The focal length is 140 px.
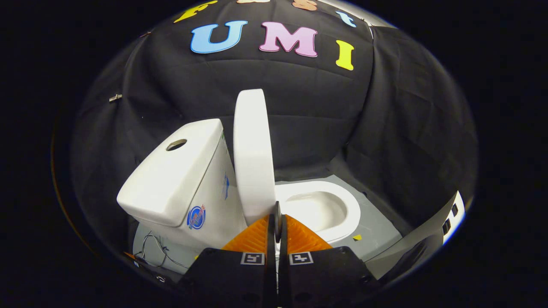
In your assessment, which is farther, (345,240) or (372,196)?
(372,196)

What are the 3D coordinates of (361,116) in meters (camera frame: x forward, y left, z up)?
(0.956, -0.684, 0.403)

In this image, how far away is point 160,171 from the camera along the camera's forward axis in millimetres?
143

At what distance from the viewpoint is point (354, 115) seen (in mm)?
938

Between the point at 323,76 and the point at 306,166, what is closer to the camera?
the point at 323,76

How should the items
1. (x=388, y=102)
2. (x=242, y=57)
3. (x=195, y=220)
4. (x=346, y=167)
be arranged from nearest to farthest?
1. (x=195, y=220)
2. (x=242, y=57)
3. (x=388, y=102)
4. (x=346, y=167)

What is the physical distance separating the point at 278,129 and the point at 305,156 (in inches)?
14.21

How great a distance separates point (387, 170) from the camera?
85.4cm

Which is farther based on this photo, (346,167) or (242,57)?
(346,167)

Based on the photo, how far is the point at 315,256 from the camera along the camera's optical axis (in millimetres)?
61

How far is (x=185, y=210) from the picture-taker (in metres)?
0.131

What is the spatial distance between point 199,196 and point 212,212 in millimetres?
56

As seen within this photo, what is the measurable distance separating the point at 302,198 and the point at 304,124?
543mm

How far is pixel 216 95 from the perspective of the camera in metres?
0.612

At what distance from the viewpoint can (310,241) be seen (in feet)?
0.280

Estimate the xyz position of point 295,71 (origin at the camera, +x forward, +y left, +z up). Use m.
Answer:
(0.628, -0.099, 0.565)

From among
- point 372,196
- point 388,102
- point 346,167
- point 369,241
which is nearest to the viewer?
point 369,241

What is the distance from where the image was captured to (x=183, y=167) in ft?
0.494

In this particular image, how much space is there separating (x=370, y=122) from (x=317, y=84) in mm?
554

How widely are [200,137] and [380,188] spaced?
1278mm

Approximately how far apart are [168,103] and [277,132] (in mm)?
721

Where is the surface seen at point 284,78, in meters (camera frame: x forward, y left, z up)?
(0.645, -0.034, 0.506)

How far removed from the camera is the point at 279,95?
2.320ft
